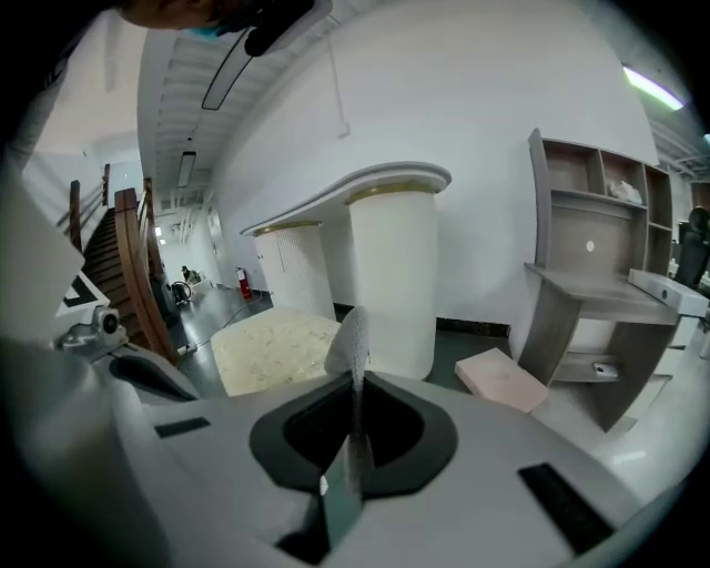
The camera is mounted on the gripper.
[INFO] the spot at pixel <237, 224> distance to camera: 196cm
[INFO] the spot at pixel <257, 280> camera depth: 210cm
[INFO] closest between the spot at pixel <237, 152> and the spot at pixel <405, 294>: the spot at pixel <405, 294>
[INFO] far object the spot at pixel <474, 348> vs the spot at pixel <331, 181>: the spot at pixel <331, 181>
[INFO] point-to-point distance the spot at pixel <257, 280>–the spot at pixel <237, 224>: 84cm
